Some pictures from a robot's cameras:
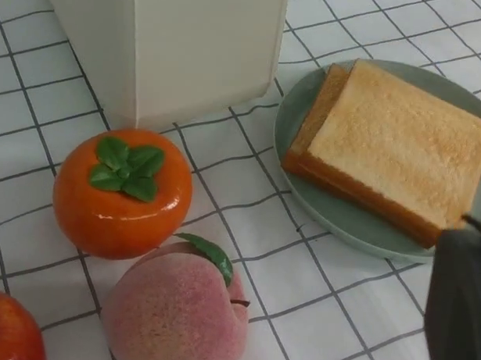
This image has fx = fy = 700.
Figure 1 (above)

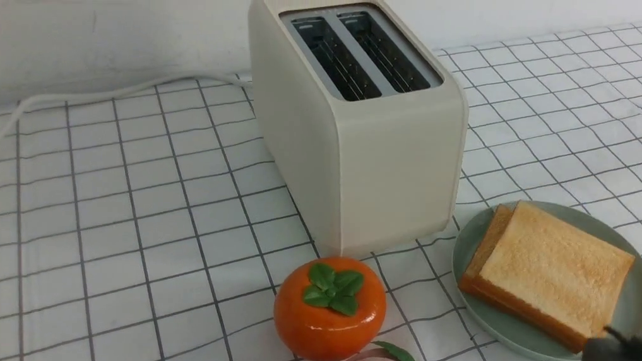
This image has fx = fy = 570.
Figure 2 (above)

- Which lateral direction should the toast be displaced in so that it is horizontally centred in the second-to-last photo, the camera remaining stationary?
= left
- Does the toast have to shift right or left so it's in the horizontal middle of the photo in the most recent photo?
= left
